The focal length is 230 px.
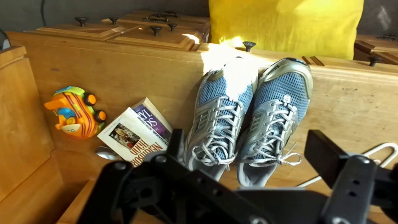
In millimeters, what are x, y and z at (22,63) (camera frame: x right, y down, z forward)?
(-375, -103, 481)

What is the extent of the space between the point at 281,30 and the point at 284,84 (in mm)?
281

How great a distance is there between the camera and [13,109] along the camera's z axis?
471 mm

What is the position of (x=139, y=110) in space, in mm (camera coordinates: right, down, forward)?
(-130, -3, 481)

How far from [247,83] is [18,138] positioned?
19.58 inches

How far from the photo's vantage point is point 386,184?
0.110 metres

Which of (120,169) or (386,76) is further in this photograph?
(386,76)

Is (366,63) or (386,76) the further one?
(366,63)

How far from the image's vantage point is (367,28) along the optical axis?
1031 millimetres

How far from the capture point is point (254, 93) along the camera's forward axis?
1.425ft

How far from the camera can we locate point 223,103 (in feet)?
1.335

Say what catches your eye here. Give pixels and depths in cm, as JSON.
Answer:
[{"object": "spoon", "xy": [105, 153], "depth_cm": 57.2}]

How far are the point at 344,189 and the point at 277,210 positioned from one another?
27 millimetres

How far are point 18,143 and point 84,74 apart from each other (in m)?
0.209

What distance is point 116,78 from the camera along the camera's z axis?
1.593ft

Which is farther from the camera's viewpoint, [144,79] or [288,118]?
[144,79]

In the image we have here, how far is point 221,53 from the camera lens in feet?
1.525

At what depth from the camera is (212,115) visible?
1.333 ft
